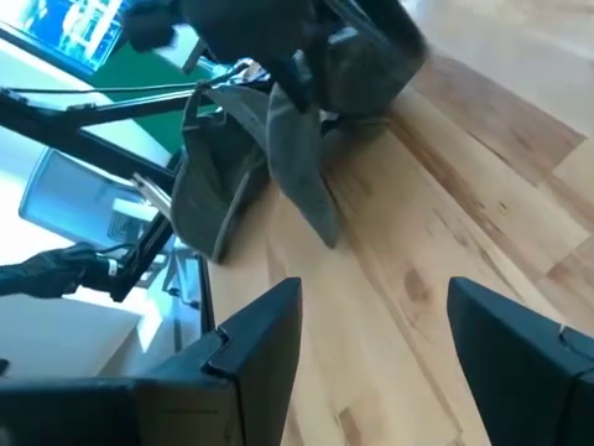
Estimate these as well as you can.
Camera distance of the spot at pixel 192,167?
Approx. 24.1 in.

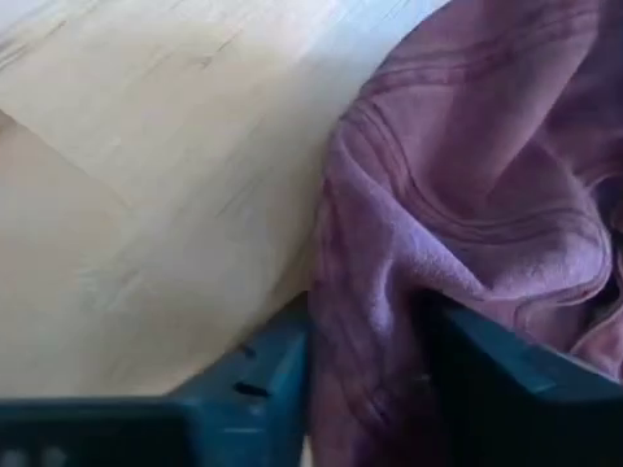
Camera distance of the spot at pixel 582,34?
Approx. 4.9 in.

